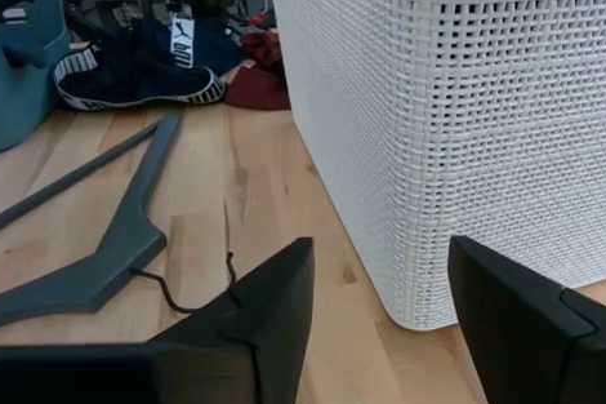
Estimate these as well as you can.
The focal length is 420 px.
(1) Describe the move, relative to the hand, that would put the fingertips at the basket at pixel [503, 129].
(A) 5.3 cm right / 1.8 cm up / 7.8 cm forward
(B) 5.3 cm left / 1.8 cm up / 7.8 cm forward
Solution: A
